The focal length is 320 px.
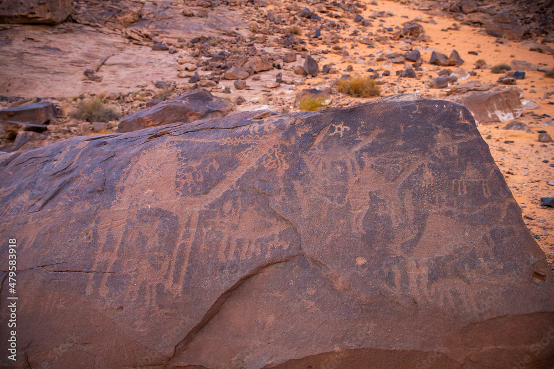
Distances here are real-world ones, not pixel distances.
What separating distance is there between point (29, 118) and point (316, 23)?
883 centimetres

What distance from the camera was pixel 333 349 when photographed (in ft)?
4.85

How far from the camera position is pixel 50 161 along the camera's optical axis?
6.95ft

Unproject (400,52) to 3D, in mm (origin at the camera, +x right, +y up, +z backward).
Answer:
(3327, 3573, -8648)

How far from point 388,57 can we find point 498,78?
8.62 ft

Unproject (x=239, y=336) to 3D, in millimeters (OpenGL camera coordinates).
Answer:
(-182, -737, -1556)

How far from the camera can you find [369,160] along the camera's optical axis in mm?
1773

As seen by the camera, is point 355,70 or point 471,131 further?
point 355,70

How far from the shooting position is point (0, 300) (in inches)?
66.5

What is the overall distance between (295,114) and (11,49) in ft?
30.1

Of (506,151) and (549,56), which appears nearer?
(506,151)

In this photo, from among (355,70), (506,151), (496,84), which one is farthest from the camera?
(355,70)

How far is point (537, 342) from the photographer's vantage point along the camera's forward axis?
147 cm

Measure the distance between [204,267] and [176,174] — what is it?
23.1 inches

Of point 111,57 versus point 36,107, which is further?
point 111,57

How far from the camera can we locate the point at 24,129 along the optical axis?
5.12 meters

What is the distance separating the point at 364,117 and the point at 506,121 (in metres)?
3.88

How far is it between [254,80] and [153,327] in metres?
6.29

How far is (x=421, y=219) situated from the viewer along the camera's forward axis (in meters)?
1.63

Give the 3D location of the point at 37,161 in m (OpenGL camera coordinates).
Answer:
(-1.61, 0.16, -2.15)

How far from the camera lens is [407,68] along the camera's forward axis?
7141mm

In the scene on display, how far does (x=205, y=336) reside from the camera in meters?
1.58

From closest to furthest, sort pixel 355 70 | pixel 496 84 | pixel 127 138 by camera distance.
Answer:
pixel 127 138 → pixel 496 84 → pixel 355 70
